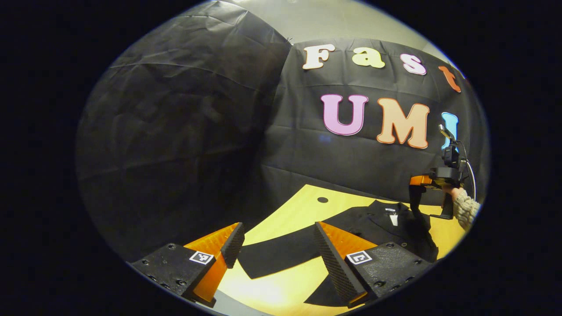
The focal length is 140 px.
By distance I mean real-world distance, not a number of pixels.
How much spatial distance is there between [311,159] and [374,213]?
1.937 feet

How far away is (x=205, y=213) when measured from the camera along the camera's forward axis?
21.32 inches

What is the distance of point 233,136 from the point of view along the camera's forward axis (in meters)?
0.66

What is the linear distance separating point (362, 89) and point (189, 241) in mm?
1349

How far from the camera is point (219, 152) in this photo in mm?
586

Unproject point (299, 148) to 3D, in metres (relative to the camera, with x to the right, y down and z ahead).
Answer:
(0.132, -0.091, 0.964)

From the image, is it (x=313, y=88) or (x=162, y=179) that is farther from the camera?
(x=313, y=88)

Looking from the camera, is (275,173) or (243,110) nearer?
(243,110)

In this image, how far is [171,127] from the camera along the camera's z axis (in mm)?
340

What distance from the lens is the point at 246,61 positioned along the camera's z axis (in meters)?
0.56

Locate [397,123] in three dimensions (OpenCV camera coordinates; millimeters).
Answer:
(670, -239, 567)

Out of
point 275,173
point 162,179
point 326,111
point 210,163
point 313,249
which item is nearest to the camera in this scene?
point 313,249

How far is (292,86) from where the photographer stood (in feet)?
3.16

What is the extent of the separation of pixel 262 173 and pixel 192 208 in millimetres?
667

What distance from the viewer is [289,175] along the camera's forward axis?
1.02 meters

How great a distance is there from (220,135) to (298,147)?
1.833 feet

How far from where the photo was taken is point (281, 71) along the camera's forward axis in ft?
3.06

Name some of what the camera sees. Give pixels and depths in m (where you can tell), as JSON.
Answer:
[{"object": "knit cuff", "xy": [464, 208]}, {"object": "yellow wooden table", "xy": [303, 204], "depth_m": 0.530}, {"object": "lifted sleeve", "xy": [416, 202]}, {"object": "black long-sleeved garment", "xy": [373, 221], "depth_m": 0.361}]
